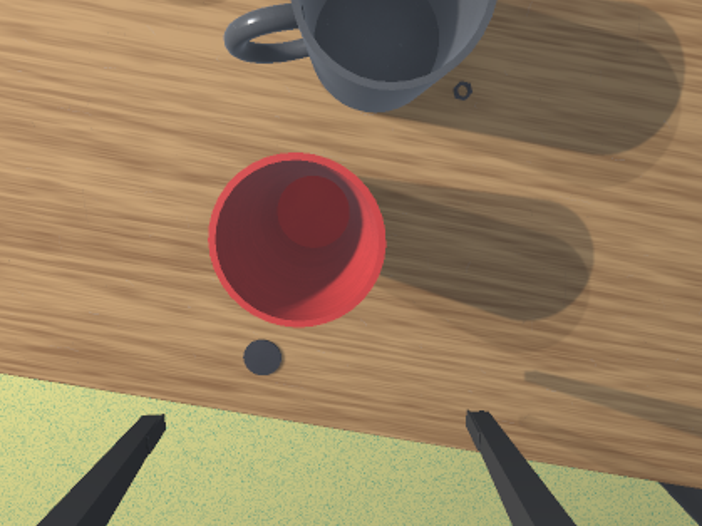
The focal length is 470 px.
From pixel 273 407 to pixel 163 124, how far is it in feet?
0.66

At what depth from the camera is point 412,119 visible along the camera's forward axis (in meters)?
0.29

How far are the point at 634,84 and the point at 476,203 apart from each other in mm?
114

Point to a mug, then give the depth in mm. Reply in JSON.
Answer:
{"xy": [379, 12], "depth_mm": 271}

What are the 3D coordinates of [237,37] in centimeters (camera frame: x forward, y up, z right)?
(19.9, 9.6, -4.8)

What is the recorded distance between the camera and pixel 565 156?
0.968ft

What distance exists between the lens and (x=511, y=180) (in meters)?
0.30

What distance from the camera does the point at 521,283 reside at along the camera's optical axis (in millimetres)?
313

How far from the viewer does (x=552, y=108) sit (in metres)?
0.29

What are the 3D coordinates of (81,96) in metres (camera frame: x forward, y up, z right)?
(0.283, 0.101, -0.164)

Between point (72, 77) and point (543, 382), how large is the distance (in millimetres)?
360

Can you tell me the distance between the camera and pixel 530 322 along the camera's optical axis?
31.9cm

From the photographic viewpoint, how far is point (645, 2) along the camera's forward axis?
276 mm

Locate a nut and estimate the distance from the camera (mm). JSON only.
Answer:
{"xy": [466, 86], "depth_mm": 282}

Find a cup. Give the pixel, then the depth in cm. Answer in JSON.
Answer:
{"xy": [297, 240], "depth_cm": 30.1}

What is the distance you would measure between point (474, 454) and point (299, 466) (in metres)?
0.41

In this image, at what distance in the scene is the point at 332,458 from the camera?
3.669ft

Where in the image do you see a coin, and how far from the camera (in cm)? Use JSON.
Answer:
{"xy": [262, 357], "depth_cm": 32.1}

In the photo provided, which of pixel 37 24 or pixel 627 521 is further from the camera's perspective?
pixel 627 521
